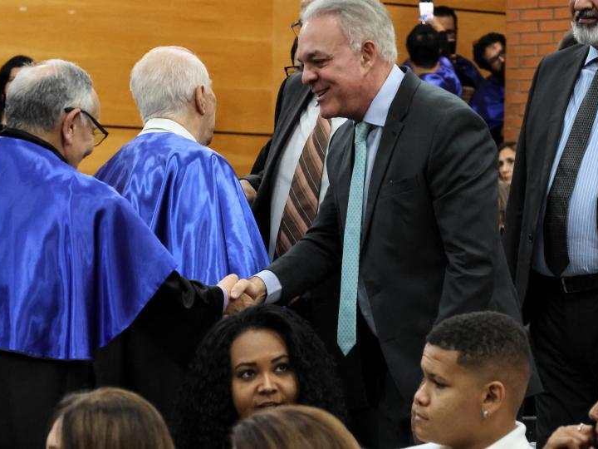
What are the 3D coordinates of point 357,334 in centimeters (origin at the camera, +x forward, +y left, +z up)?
(388, -17, -33)

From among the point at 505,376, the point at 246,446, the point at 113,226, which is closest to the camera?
the point at 246,446

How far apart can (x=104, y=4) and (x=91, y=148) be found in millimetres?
3817

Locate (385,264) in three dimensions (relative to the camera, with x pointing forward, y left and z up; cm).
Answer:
(376, -25, -12)

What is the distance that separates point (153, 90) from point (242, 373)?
1429mm

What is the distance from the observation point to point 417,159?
12.2 feet

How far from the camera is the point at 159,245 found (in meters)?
3.98

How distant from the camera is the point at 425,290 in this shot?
3.75m

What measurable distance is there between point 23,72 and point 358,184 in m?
1.08

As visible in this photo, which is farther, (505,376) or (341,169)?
(341,169)

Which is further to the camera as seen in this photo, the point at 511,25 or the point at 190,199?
the point at 511,25

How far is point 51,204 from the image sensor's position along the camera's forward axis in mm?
3821

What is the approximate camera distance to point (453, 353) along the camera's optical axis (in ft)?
10.5

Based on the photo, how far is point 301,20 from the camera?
15.3 feet

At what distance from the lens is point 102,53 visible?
7.67 metres

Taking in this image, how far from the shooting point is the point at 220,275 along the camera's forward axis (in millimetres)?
4525

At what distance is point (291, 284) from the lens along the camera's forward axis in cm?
416

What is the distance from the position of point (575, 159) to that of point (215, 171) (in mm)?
1296

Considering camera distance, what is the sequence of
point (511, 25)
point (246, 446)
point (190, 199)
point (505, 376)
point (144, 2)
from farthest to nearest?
point (511, 25)
point (144, 2)
point (190, 199)
point (505, 376)
point (246, 446)

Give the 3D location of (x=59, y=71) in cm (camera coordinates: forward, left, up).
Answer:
(398, 73, 47)

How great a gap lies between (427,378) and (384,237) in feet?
2.03

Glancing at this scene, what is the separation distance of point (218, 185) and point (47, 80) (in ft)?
2.90
